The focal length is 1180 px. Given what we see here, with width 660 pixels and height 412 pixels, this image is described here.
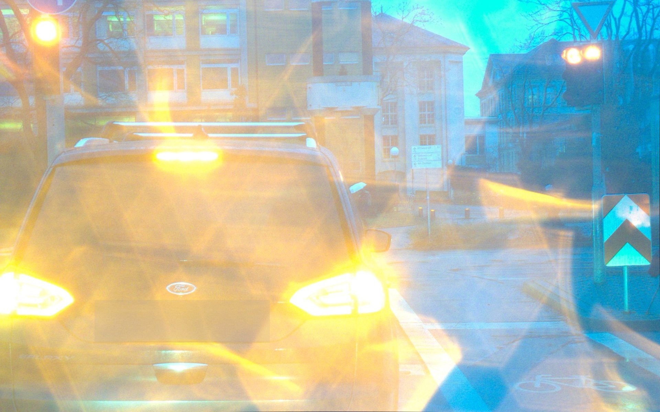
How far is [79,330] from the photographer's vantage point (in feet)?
15.5

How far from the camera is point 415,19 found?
15746mm

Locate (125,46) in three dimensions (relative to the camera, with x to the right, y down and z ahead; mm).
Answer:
(-2190, -1672, 12766)

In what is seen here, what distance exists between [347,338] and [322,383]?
209 mm

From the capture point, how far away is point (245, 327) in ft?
15.4

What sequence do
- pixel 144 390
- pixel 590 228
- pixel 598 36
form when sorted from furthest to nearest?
pixel 598 36 > pixel 590 228 > pixel 144 390

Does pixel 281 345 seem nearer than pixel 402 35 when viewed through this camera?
Yes

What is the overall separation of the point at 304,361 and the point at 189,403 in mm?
486

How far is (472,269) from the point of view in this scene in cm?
1262

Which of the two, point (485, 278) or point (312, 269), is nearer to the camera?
point (312, 269)

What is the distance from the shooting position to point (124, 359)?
15.3ft

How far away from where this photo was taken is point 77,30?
12615 mm

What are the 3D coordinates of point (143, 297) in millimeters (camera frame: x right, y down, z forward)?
(-740, 381, 4724)

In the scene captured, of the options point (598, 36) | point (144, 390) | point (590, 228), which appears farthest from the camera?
point (598, 36)

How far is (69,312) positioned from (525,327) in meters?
8.52

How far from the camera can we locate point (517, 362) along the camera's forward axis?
1259 centimetres

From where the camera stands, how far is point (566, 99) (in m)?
12.6

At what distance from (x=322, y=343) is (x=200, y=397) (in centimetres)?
53

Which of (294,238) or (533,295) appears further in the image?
(533,295)

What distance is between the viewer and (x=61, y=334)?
461 cm

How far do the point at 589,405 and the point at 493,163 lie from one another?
2721mm

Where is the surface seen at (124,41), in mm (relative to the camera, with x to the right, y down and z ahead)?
(-2202, -1731, 12762)

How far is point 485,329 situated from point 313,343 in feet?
26.5
